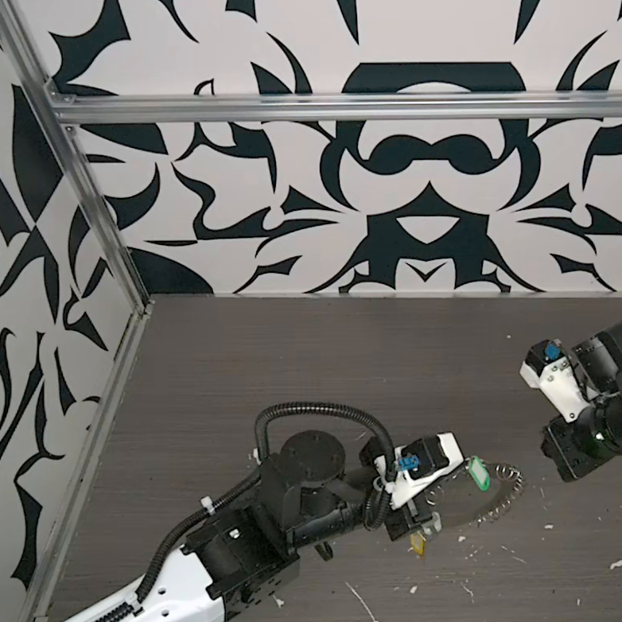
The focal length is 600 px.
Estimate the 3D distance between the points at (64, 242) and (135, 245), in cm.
16.1
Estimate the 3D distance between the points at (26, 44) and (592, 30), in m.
0.814
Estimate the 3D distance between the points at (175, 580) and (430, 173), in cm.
79.6
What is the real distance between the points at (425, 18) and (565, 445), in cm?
63.3
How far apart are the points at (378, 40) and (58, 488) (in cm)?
87.7
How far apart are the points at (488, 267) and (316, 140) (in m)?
0.428
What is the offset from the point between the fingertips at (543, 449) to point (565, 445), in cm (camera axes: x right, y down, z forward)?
-0.2, -1.9, -10.3
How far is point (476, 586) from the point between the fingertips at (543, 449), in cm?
25.8
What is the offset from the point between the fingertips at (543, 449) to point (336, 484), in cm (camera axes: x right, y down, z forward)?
-23.1, -0.5, -23.2
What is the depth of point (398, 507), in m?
0.591
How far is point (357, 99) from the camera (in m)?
0.944
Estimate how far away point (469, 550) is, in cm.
90.3
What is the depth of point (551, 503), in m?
0.949
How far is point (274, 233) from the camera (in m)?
1.151
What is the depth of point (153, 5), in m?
0.843
